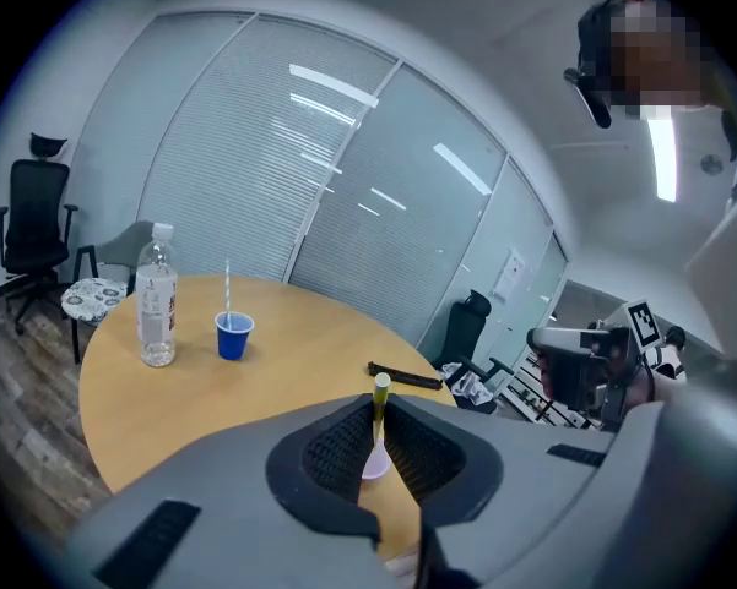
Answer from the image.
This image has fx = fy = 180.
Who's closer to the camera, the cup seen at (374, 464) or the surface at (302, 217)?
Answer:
the cup seen at (374, 464)
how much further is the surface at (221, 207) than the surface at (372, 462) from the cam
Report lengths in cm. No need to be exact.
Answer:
64 cm
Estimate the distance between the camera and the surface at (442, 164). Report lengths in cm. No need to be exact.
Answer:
104 cm
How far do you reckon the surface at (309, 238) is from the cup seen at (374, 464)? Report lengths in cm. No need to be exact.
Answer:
104 cm
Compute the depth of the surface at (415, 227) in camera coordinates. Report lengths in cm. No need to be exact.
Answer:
114 cm
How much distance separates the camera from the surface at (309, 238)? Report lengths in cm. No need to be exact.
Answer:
100 cm
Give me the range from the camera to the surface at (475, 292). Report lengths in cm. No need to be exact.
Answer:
133 cm
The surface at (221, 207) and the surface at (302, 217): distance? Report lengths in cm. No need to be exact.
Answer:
46 cm
